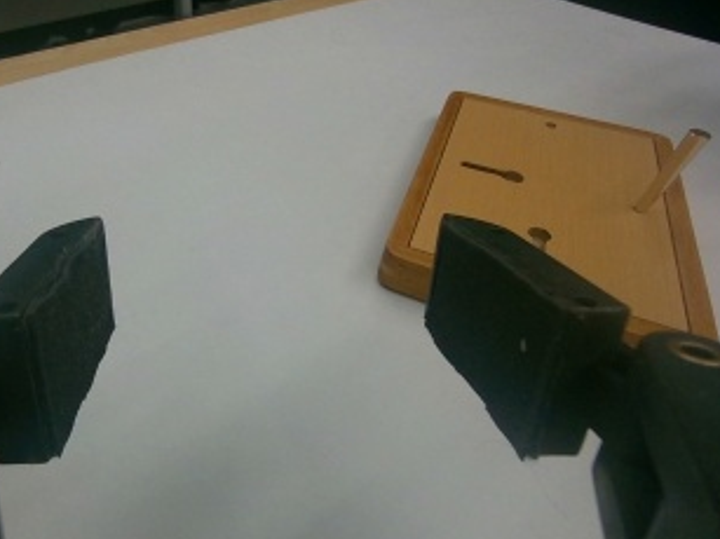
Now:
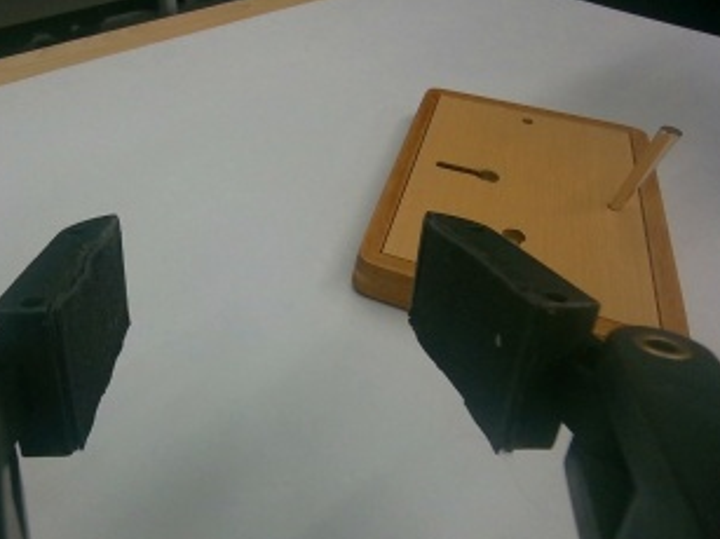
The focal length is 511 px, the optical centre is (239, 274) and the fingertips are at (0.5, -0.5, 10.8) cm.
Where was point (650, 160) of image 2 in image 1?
[675, 165]
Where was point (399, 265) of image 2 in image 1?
[427, 260]
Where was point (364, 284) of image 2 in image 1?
[391, 278]
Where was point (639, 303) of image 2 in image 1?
[666, 304]
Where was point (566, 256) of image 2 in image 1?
[592, 256]
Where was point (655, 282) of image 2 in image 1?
[682, 283]
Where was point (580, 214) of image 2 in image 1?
[605, 215]
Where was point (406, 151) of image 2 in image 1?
[431, 150]
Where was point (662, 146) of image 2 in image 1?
[688, 151]
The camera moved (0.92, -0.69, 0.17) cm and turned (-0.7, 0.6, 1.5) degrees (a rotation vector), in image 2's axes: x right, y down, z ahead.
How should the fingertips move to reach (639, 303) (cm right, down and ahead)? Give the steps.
In image 1: (666, 304)
Lens distortion: small, but the shift is too small to rely on once the turn is undone
Estimated depth ≈ 20.0 cm
Right of the camera = (x - centre x) · depth / focal length = (639 - 239) · 20.0 / 511 = 15.7 cm
Down from the camera = (y - centre y) · depth / focal length = (303 - 274) · 20.0 / 511 = 1.1 cm
Offset = (right, down, depth) - fingertips = (15.7, 1.1, 20.0) - (0.5, -0.5, 10.8) = (15.2, 1.6, 9.2) cm
Between the fingers? no
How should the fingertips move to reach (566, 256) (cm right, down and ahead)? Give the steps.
In image 1: (592, 256)
Lens distortion: small
Without the rotation = (592, 256) rotated by (0.7, -0.6, -1.5) degrees = (584, 241)
Parallax in x = 584 - 566 = 18 px
Pixels from centre = 584 - 239 = 345 px
Depth = (focal length · move right - pixels from centre · move ahead) / parallax = (511 · 0.92 - 345 · 0.17) / 18 = (470.12 - 58.65) / 18 = 411.47 / 18 = 22.9 cm
Right of the camera = (x - centre x) · depth / focal length = (566 - 239) · 22.9 / 511 = 14.7 cm
Down from the camera = (y - centre y) · depth / focal length = (256 - 274) · 22.9 / 511 = -0.8 cm
Offset = (right, down, depth) - fingertips = (14.7, -0.8, 22.9) - (0.5, -0.5, 10.8) = (14.2, -0.3, 12.1) cm
Between the fingers? no
